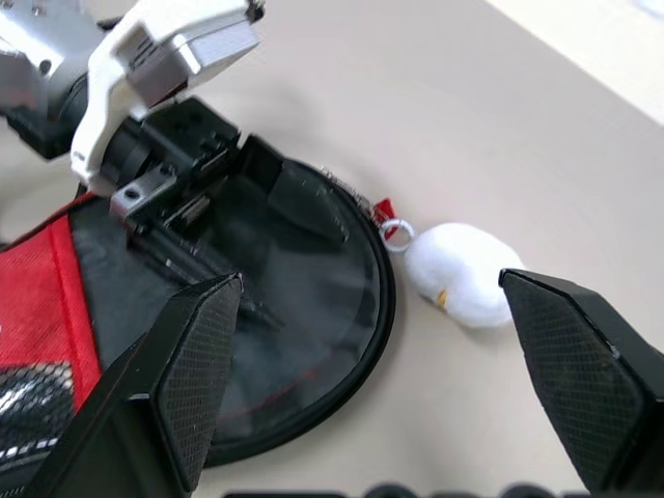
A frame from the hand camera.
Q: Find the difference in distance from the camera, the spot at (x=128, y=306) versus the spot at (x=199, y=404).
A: 114 millimeters
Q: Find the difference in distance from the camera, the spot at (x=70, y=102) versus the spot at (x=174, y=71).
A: 37 millimeters
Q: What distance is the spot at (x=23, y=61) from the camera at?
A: 171 millimeters
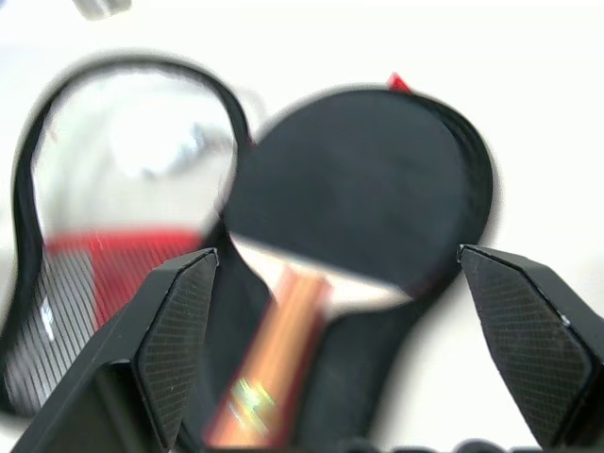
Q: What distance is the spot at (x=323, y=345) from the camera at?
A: 192 millimeters
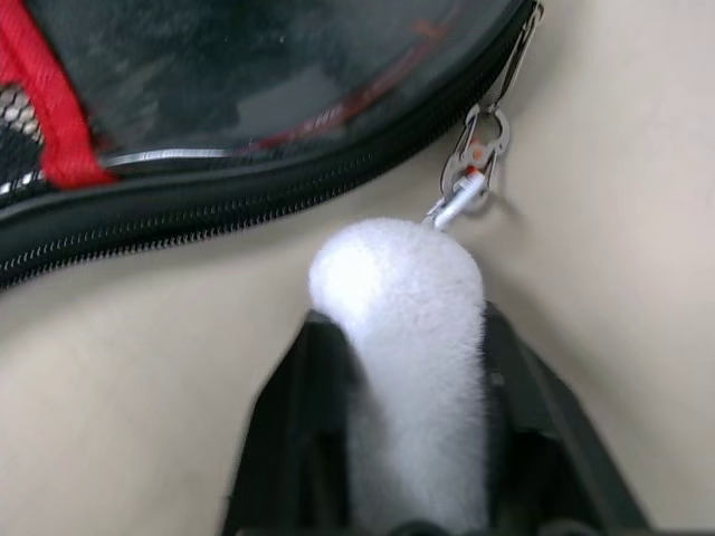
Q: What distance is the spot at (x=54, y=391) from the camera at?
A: 110 millimeters
